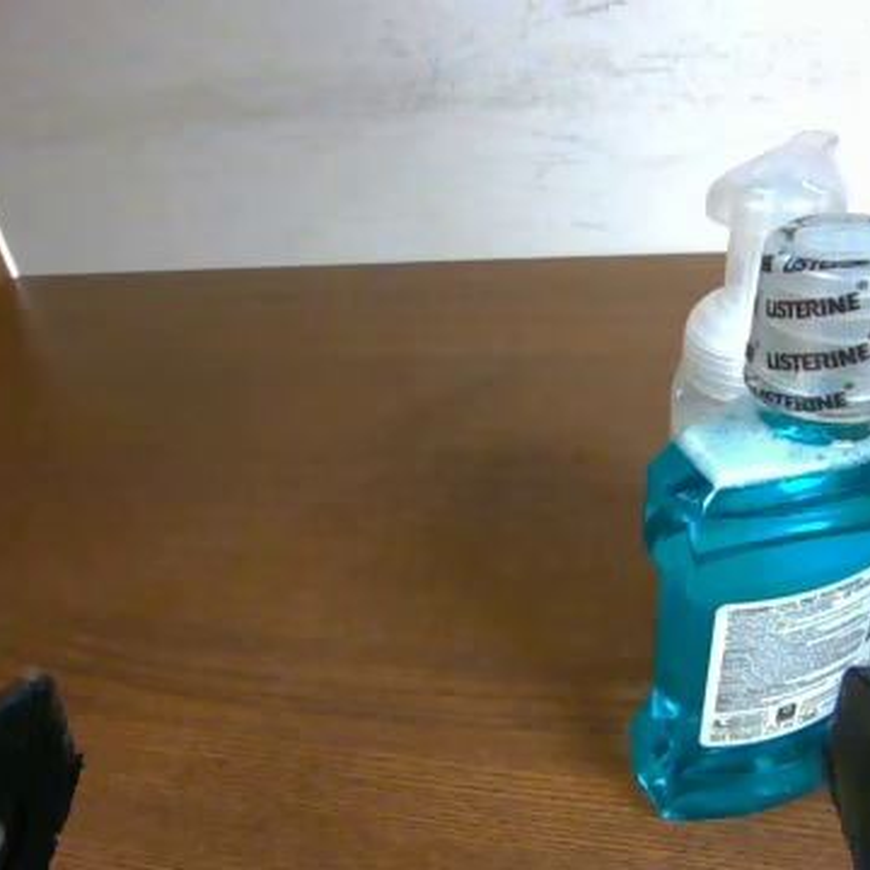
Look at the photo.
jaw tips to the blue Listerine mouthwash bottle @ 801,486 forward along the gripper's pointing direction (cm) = 6.9
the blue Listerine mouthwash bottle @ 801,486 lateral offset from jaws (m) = right by 0.071
